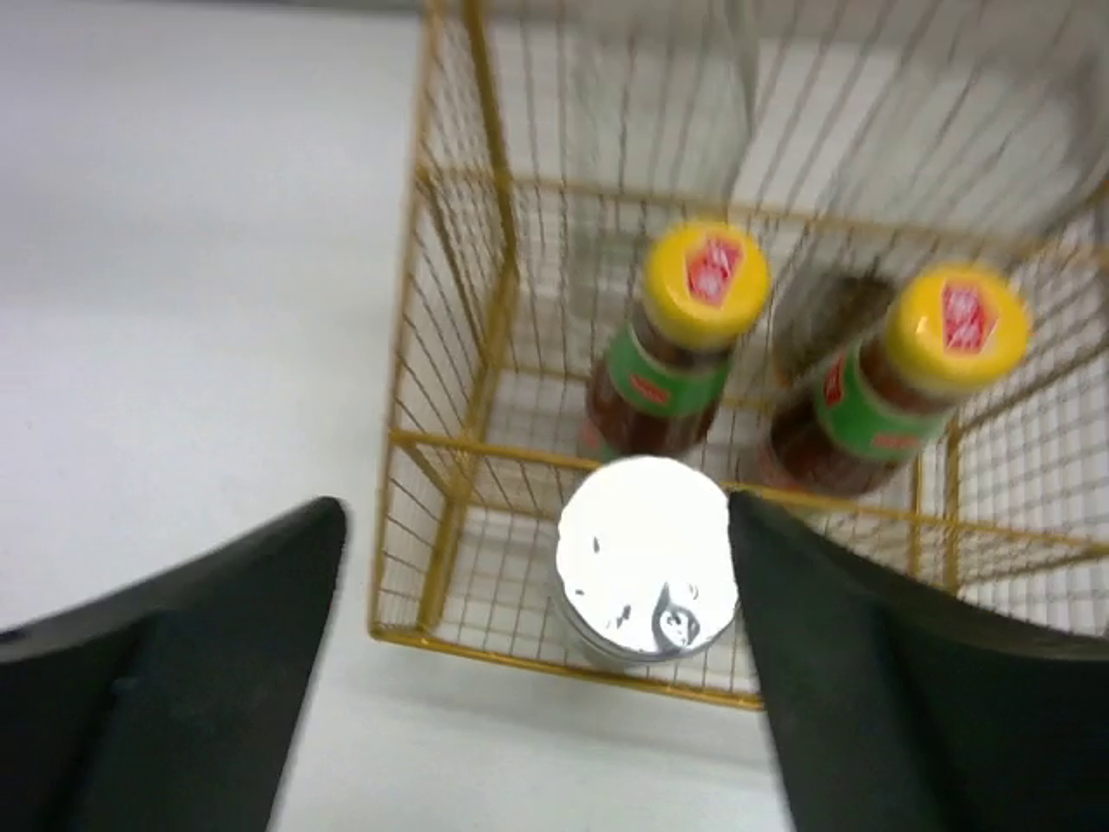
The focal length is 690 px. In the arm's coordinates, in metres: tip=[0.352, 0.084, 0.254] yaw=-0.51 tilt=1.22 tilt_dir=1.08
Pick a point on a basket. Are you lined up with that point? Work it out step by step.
Basket: pixel (444, 555)
Where the gripper would land if lowered vertically: (548, 546)
Offset right in the image ≈ -0.069 m
Offset up in the image ≈ 0.027 m
Image right, in the arm's axes = (cos(yaw), sin(yaw)) = (cos(-0.51), sin(-0.51)) = (0.873, -0.488)
Image up, in the arm's axes = (-sin(yaw), cos(yaw)) = (0.488, 0.873)
Move = offset right × image right + offset up × image up = -0.069 × (0.873, -0.488) + 0.027 × (0.488, 0.873) = (-0.047, 0.057) m
Target = tip + move = (0.352, 0.084) + (-0.047, 0.057) = (0.305, 0.141) m
Distance to move = √((-0.047)² + 0.057²) = 0.074 m
Lined up (within 0.02 m)? 0.074 ≥ 0.02, so no
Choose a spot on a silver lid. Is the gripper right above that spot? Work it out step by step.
Silver lid: pixel (645, 553)
Where the gripper would land if lowered vertically: (548, 546)
Offset right in the image ≈ 0.027 m
Offset up in the image ≈ -0.002 m
Image right, in the arm's axes = (cos(yaw), sin(yaw)) = (cos(-0.51), sin(-0.51)) = (0.873, -0.488)
Image up, in the arm's axes = (-sin(yaw), cos(yaw)) = (0.488, 0.873)
Move = offset right × image right + offset up × image up = 0.027 × (0.873, -0.488) + (-0.002) × (0.488, 0.873) = (0.023, -0.015) m
Target = tip + move = (0.352, 0.084) + (0.023, -0.015) = (0.375, 0.069) m
Distance to move = √(0.023² + (-0.015)²) = 0.027 m
Lined up (within 0.02 m)? 0.027 ≥ 0.02, so no
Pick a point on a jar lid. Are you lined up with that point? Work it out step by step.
Jar lid: pixel (706, 286)
Where the gripper would land if lowered vertically: (548, 546)
Offset right in the image ≈ 0.043 m
Offset up in the image ≈ 0.060 m
Image right, in the arm's axes = (cos(yaw), sin(yaw)) = (cos(-0.51), sin(-0.51)) = (0.873, -0.488)
Image up, in the arm's axes = (-sin(yaw), cos(yaw)) = (0.488, 0.873)
Move = offset right × image right + offset up × image up = 0.043 × (0.873, -0.488) + 0.060 × (0.488, 0.873) = (0.067, 0.031) m
Target = tip + move = (0.352, 0.084) + (0.067, 0.031) = (0.419, 0.115) m
Distance to move = √(0.067² + 0.031²) = 0.074 m
Lined up (within 0.02 m)? 0.074 ≥ 0.02, so no
